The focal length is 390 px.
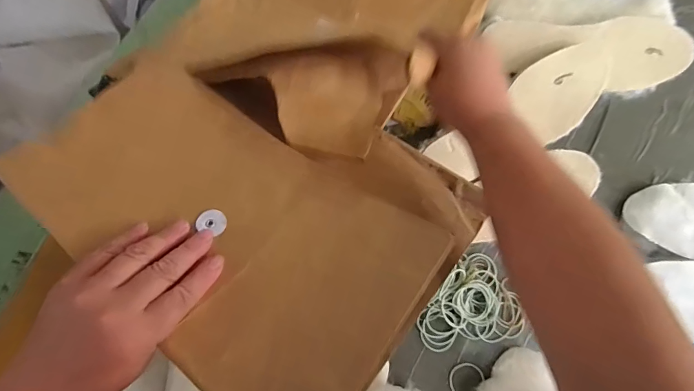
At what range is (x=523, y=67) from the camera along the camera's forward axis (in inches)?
19.88

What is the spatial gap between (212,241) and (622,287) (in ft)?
0.93

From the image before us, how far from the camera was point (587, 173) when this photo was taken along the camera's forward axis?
1.576ft

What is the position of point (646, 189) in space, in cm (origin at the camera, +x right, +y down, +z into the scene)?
(37.1, -0.7, 48.1)

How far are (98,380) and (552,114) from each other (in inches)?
21.36

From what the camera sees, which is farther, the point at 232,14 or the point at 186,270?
the point at 232,14

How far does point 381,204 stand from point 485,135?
103mm

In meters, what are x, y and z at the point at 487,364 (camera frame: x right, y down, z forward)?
(0.162, 0.196, 0.449)

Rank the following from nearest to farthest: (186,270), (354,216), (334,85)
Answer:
(186,270) < (354,216) < (334,85)

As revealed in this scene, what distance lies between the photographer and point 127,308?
0.817 feet

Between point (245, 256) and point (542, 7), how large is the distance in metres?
0.52

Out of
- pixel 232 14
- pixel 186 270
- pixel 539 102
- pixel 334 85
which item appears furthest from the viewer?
pixel 232 14

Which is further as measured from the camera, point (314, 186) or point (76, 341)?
point (314, 186)

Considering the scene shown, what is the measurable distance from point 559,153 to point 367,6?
333 millimetres

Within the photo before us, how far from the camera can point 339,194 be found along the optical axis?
34.9 centimetres

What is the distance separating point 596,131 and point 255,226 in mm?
466

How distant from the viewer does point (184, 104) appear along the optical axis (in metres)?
0.38

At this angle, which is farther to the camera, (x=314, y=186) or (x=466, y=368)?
(x=466, y=368)

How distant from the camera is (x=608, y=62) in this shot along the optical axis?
49.5cm

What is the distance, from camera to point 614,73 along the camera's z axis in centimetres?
50.2

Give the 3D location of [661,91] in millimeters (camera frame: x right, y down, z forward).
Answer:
(424, -140, 523)

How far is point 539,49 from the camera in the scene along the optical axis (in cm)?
50.4

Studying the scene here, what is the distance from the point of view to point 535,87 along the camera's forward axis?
49.6 centimetres
